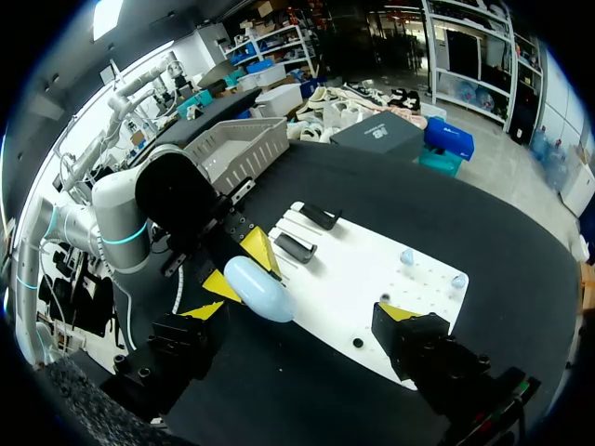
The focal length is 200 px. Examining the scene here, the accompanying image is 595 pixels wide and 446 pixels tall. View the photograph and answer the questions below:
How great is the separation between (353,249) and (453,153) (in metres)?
1.152

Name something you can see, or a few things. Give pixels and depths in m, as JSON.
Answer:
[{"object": "case", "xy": [258, 289], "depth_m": 0.102}]

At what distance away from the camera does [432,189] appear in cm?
27.9

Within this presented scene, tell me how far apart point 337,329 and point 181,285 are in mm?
283

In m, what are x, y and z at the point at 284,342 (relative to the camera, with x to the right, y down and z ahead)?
(-0.022, 0.139, 0.222)

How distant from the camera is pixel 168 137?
1280 millimetres

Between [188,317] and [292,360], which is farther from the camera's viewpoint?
[292,360]

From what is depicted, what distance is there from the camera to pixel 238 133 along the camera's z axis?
551mm

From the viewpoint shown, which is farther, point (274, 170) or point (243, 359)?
point (274, 170)

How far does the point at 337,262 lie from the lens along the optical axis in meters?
0.253

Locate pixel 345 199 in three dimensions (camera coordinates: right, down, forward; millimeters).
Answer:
(73, -57, 319)

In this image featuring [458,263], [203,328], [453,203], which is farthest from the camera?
[453,203]

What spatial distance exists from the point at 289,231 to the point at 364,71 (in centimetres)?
465.1

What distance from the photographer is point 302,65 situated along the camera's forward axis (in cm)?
254.6

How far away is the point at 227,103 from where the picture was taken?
44.43 inches

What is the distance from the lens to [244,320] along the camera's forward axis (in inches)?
9.96

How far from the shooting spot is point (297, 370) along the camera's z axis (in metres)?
0.197

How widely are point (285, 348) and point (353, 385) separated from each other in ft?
0.317
